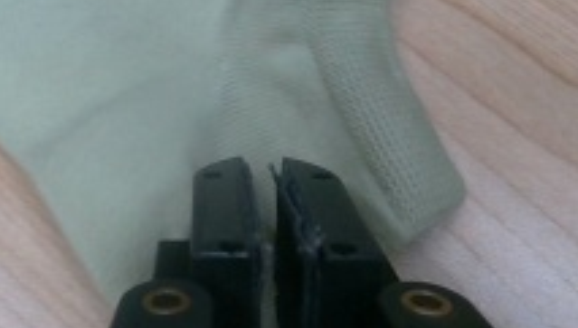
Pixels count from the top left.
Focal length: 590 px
How far away from the viewer does the spot at pixel (267, 166) sit in mm? A rough figure will do.
Answer: 98mm
What depth does the camera see the spot at pixel (451, 326) at in mm? A rough figure will do.
Answer: 70mm
More than 60mm between the camera and the spot at pixel (153, 191)?
Answer: yes
Do you think the spot at pixel (432, 82) or the spot at pixel (88, 71) is closer to the camera?
Answer: the spot at pixel (88, 71)
Tell me if the spot at pixel (408, 158) is nearer to the camera than 60mm.
Answer: no
Give me the direct distance from the spot at pixel (23, 318) to the spot at pixel (153, 191). Answer in mm. A rough figure will do.
Answer: 40mm
Work out how far the spot at pixel (23, 318) is from the camera's viewpoint. Answer in mm. A rough figure will do.
Answer: 106mm
Can you measure the spot at pixel (451, 326) to the spot at pixel (432, 82) in mm? A rough figure will do.
Answer: 70mm
